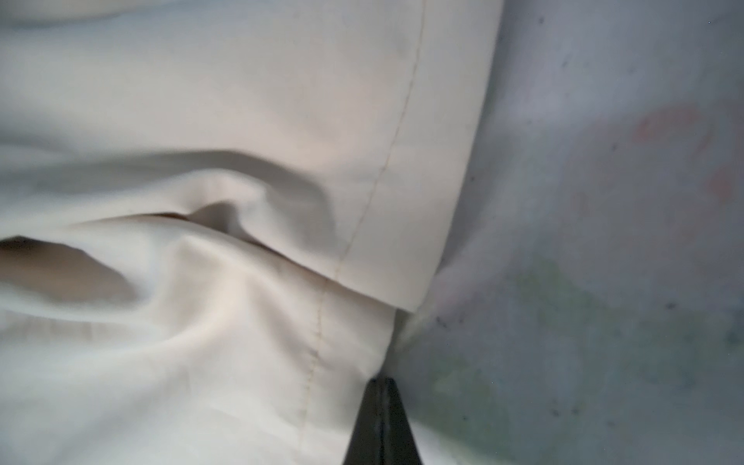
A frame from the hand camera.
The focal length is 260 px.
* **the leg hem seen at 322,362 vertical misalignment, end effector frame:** Up: 9 millimetres
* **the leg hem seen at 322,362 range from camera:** 94 millimetres
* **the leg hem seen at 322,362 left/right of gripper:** Left
